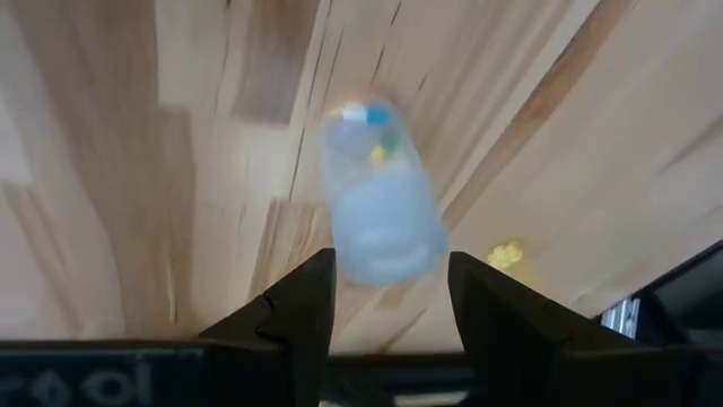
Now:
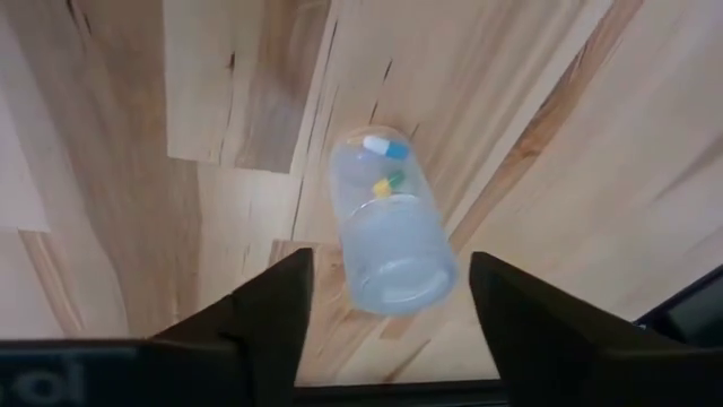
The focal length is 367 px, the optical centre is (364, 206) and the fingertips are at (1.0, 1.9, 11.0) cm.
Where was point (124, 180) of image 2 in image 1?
[113, 131]
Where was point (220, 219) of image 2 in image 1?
[215, 176]
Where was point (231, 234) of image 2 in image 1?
[226, 193]
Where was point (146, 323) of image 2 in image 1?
[140, 291]
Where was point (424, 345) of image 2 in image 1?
[420, 314]
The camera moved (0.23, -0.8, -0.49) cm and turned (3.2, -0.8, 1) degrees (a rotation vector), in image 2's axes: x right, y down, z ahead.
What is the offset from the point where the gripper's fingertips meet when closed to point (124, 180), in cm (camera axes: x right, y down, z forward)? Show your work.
In image 1: (113, 131)
Lens distortion: small
Corrected for the turn = (113, 131) rotated by (-3.2, 0.8, -1) degrees = (122, 157)
Parallax in y = 157 − 180 = -23 px
Pixels from centre = 157 − 206 = -49 px
Depth = (focal length × move down − pixels from centre × move ahead) ÷ parallax = (367 × (-0.8) − (-49) × (-0.49)) ÷ (-23) = (-293.6 − 24.01) ÷ (-23) = -317.61 ÷ (-23) = 13.8 cm
Right of the camera = (x − centre x) × depth ÷ focal length = (124 − 364) × 13.8 ÷ 367 = -9.0 cm
Down from the camera = (y − centre y) × depth ÷ focal length = (180 − 206) × 13.8 ÷ 367 = -1.0 cm
From the fingertips = (right, down, depth) − fingertips = (-9.0, -1.0, 13.8) − (1.0, 1.9, 11.0) = (-10.0, -2.9, 2.8) cm
Between the fingers? no
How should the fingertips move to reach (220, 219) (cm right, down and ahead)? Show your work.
In image 1: (215, 176)
Lens distortion: small
Corrected for the turn = (215, 176) rotated by (-3.2, 0.8, -1) degrees = (221, 199)
Parallax in y = 199 − 219 = -20 px
Pixels from centre = 199 − 206 = -7 px
Depth = (focal length × move down − pixels from centre × move ahead) ÷ parallax = (367 × (-0.8) − (-7) × (-0.49)) ÷ (-20) = (-293.6 − 3.43) ÷ (-20) = -297.03 ÷ (-20) = 14.9 cm
Right of the camera = (x − centre x) × depth ÷ focal length = (220 − 364) × 14.9 ÷ 367 = -5.8 cm
Down from the camera = (y − centre y) × depth ÷ focal length = (219 − 206) × 14.9 ÷ 367 = 0.5 cm
From the fingertips = (right, down, depth) − fingertips = (-5.8, 0.5, 14.9) − (1.0, 1.9, 11.0) = (-6.8, -1.4, 3.9) cm
Between the fingers? no
